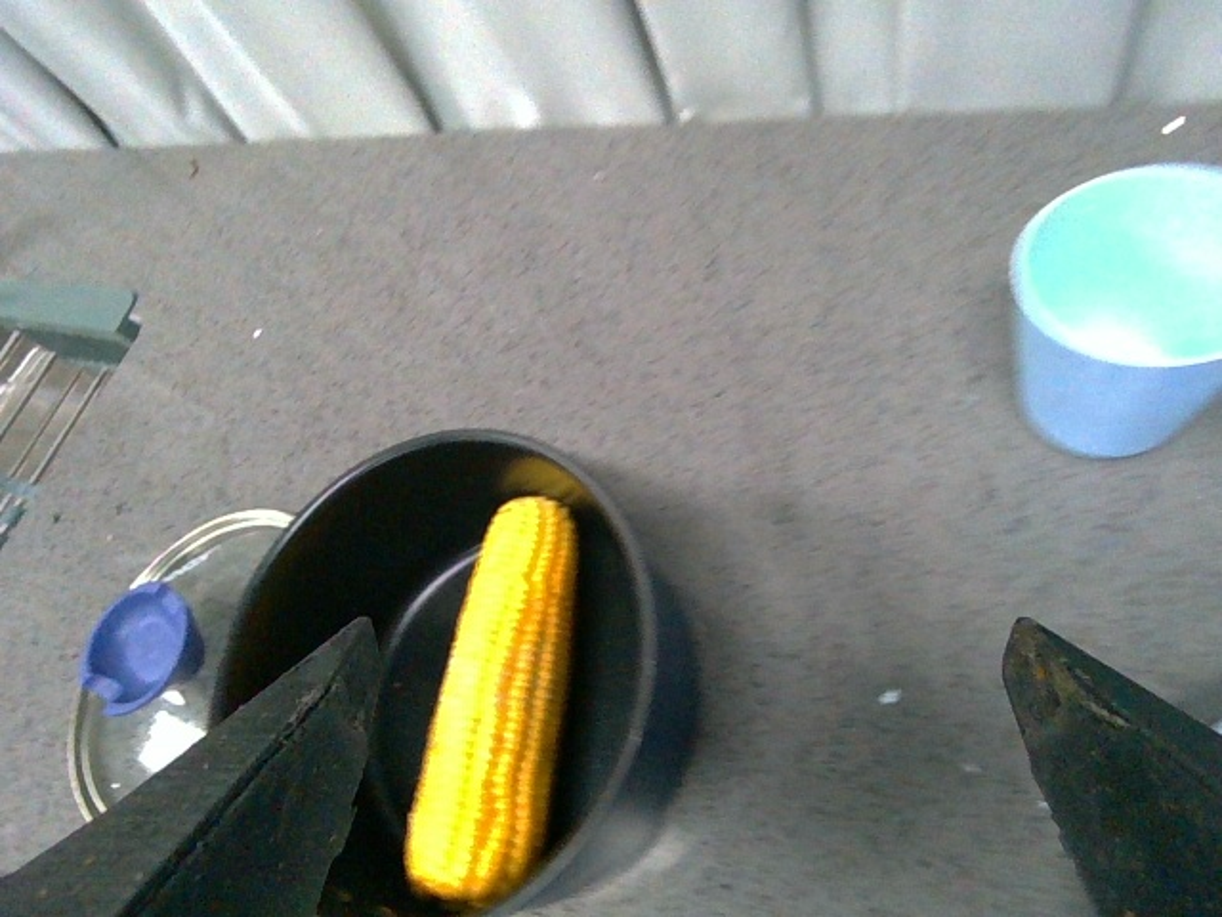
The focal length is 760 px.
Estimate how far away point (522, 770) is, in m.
0.280
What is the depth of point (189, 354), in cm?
54.1
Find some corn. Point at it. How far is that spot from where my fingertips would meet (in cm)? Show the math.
Where the fingertips would meet: pixel (671, 638), depth ~ 10.0 cm
Corn: pixel (478, 822), depth ~ 26.5 cm
Forward = object depth - fingertip depth = 26.5 - 10.0 = 16.5 cm
Right of the fingertips ~ -5.5 cm
Down from the fingertips ~ 10.2 cm
Total distance = sqrt(forward**2 + right**2 + down**2) = sqrt(16.5**2 + (-5.5)**2 + 10.2**2) = 20.2 cm
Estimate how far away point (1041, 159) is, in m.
0.362
